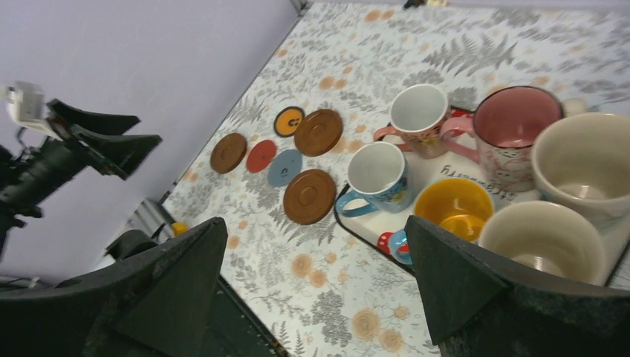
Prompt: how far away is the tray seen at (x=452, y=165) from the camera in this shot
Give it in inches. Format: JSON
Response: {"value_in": 19.4}

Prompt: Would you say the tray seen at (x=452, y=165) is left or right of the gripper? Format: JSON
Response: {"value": "right"}

